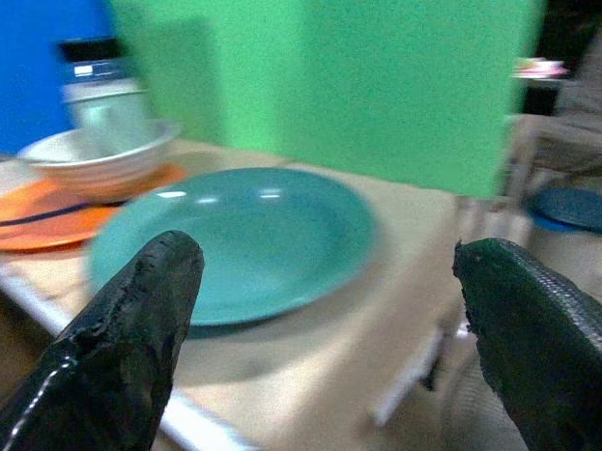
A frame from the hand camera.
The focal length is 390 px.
Camera distance of pixel (234, 155)? [metres] 0.549 m
depth of pixel (565, 400)
[metres] 0.063 m
Estimate the distance between the camera and pixel (356, 362). [metres] 0.254 m
What distance separates pixel (383, 183) from the camera? [metres] 0.445 m
Find the distance between pixel (560, 235) and pixel (383, 183). [metres] 0.783 m
Compare pixel (227, 364) with pixel (556, 407): which one is closer to the camera? pixel (556, 407)
